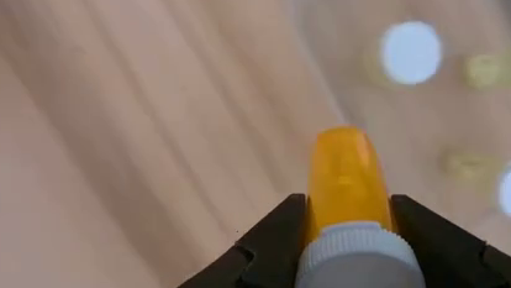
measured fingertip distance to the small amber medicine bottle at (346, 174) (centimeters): 1.1
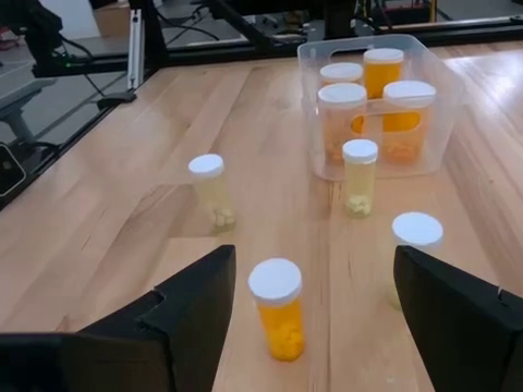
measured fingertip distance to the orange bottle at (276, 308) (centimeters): 6.3
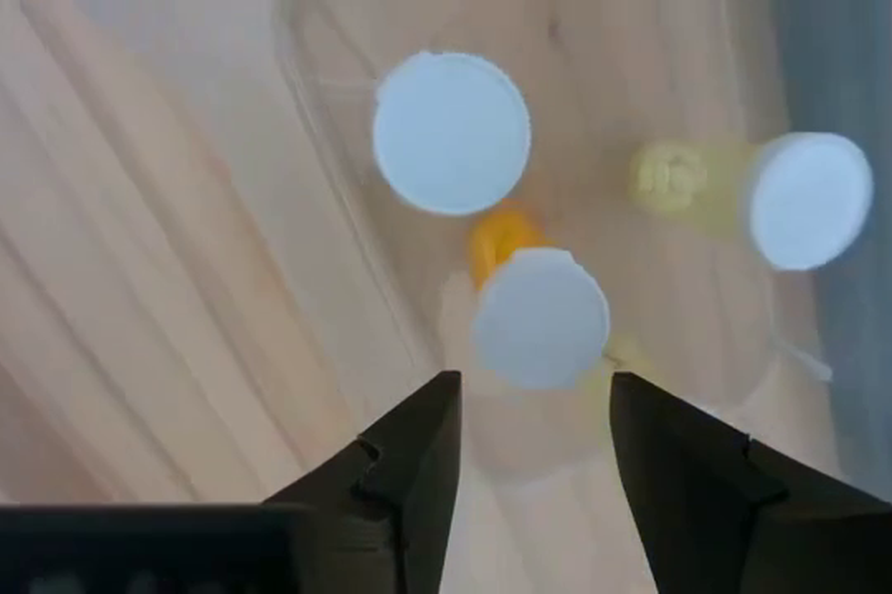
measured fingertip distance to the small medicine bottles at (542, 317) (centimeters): 1.6
